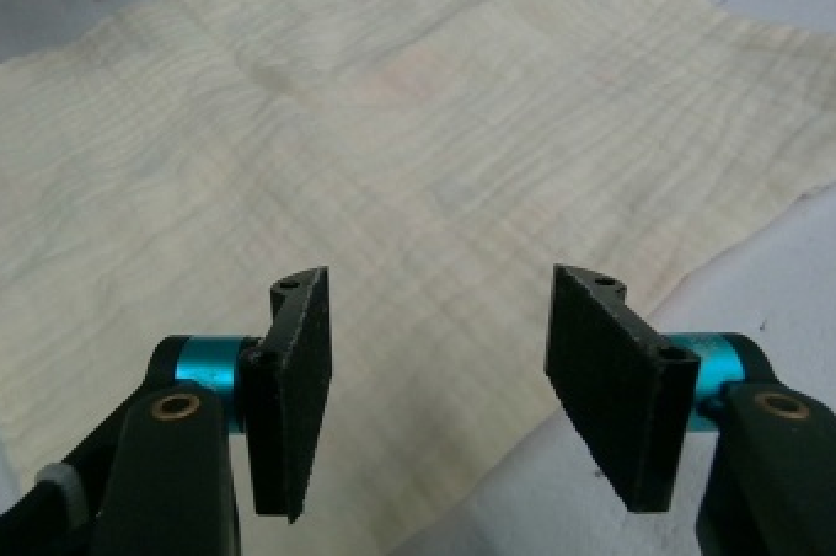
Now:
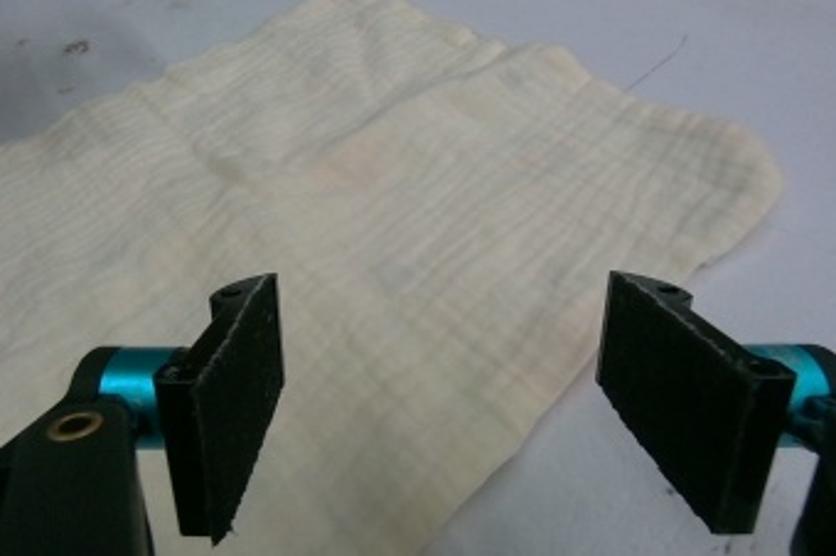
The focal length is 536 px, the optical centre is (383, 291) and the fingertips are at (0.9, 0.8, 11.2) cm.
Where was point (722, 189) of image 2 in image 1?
[832, 111]
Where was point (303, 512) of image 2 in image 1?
[354, 433]
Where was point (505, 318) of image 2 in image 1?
[576, 242]
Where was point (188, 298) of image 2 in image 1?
[231, 210]
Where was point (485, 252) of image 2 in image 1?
[555, 173]
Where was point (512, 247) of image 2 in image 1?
[585, 168]
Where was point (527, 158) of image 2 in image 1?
[603, 76]
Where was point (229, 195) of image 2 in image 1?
[276, 104]
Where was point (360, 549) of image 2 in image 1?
[414, 474]
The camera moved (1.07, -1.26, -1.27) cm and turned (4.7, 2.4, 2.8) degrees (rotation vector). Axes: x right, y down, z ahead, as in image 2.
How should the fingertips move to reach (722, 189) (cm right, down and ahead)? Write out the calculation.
Same point in image 1: (832, 111)
Lens distortion: small
Without the rotation = (832, 111) rotated by (-4.7, -2.4, -2.8) degrees = (777, 144)
Disparity in x = 777 - 722 = 55 px
Pixels from centre = 777 - 383 = 394 px
Depth = (focal length × move right - pixels from centre × move ahead) / disparity = (536 × 1.07 - 394 × (-1.27)) / 55 = (573.52 - (-500.38)) / 55 = 1073.9 / 55 = 19.5 cm
Right of the camera = (x - centre x) × depth / focal length = (722 - 383) × 19.5 / 536 = 12.3 cm
Down from the camera = (y - centre y) × depth / focal length = (189 - 291) × 19.5 / 536 = -3.7 cm
Offset = (right, down, depth) - fingertips = (12.3, -3.7, 19.5) - (0.9, 0.8, 11.2) = (11.4, -4.5, 8.3) cm
Between the fingers? no
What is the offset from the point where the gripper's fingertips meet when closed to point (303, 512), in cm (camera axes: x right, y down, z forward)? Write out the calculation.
Same point in image 1: (354, 433)
Lens distortion: small
Without the rotation = (354, 433) rotated by (-4.7, -2.4, -2.8) degrees = (339, 484)
Disparity in x = 339 - 303 = 36 px
Pixels from centre = 339 - 383 = -44 px
Depth = (focal length × move right - pixels from centre × move ahead) / disparity = (536 × 1.07 - (-44) × (-1.27)) / 36 = (573.52 - 55.88) / 36 = 517.64 / 36 = 14.4 cm
Right of the camera = (x - centre x) × depth / focal length = (303 - 383) × 14.4 / 536 = -2.1 cm
Down from the camera = (y - centre y) × depth / focal length = (512 - 291) × 14.4 / 536 = 5.9 cm
Offset = (right, down, depth) - fingertips = (-2.1, 5.9, 14.4) - (0.9, 0.8, 11.2) = (-3.0, 5.1, 3.2) cm
Between the fingers? no
